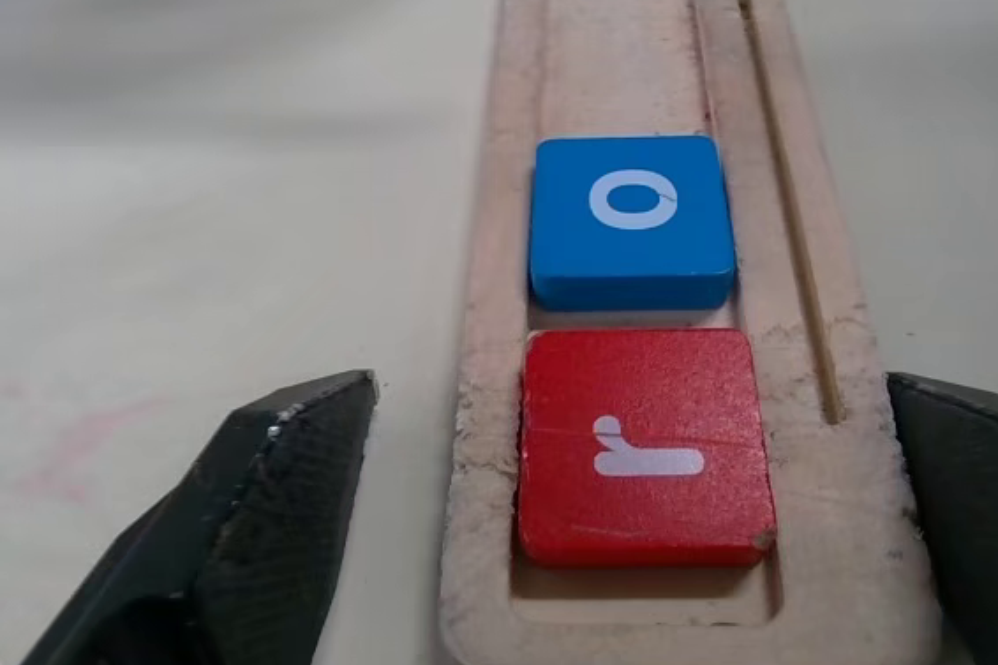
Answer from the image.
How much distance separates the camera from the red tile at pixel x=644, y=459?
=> It's 0.09 meters away.
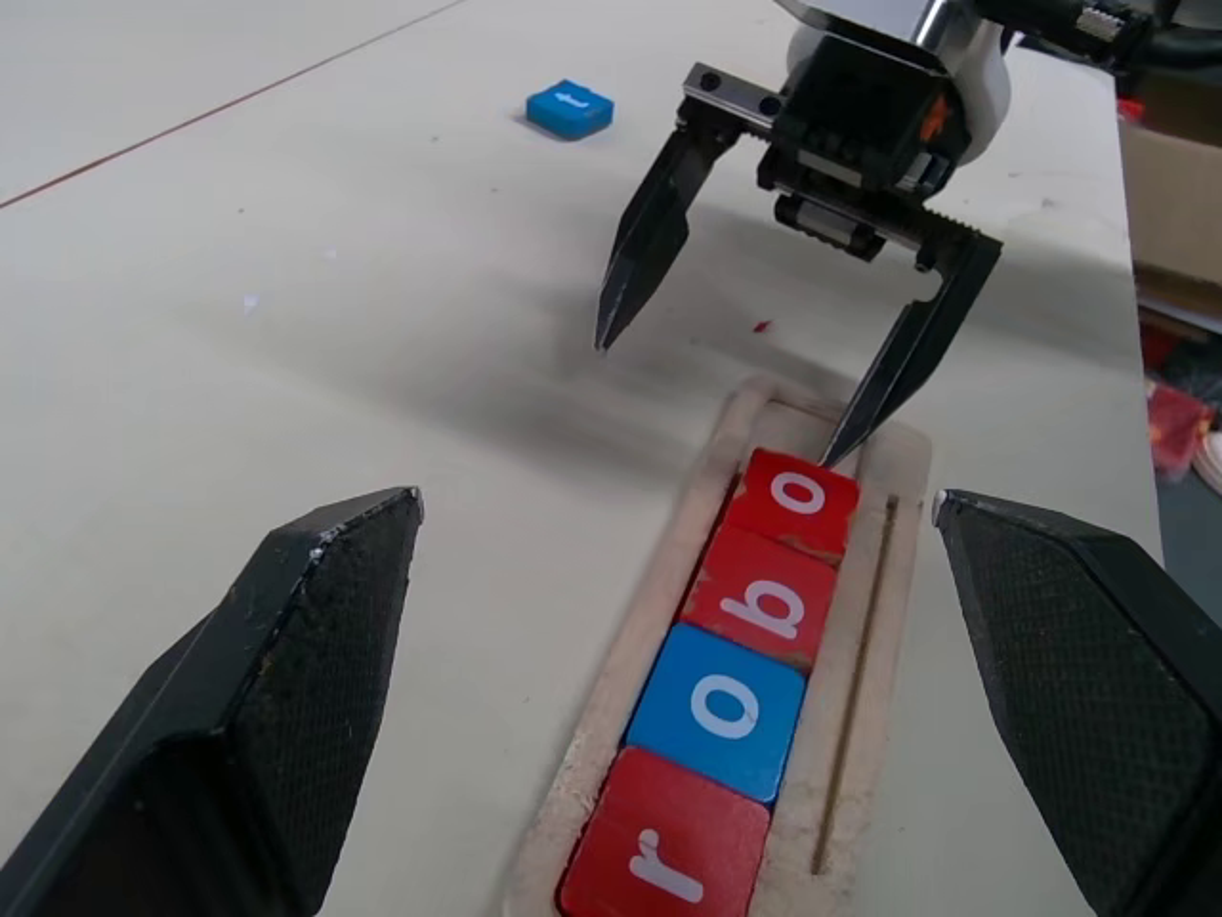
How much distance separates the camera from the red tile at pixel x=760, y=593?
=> It's 0.18 meters away.
